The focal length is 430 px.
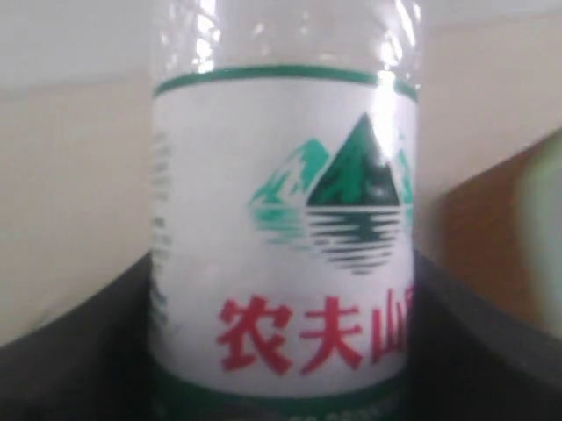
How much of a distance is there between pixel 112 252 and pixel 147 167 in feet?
0.28

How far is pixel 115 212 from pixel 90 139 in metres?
0.08

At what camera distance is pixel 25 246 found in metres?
0.37

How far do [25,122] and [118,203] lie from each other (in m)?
0.12

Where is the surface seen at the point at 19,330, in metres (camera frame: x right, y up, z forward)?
(-0.204, -0.110, 0.344)

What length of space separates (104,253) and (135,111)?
14.3cm

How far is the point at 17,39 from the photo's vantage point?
39.8cm

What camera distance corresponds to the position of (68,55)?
408 millimetres

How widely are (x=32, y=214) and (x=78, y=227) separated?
0.04 meters

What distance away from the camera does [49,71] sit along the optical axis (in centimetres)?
41.1

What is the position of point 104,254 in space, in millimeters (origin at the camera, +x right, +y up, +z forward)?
(-152, -56, 379)

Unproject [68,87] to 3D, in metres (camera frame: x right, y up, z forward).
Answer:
(-0.202, 0.100, 0.419)

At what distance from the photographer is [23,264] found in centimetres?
36.3

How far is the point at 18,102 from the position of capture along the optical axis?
0.41 m

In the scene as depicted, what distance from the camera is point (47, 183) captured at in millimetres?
391

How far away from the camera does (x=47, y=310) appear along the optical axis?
35.4 cm

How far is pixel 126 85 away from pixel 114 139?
0.06m

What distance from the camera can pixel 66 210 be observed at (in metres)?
0.39
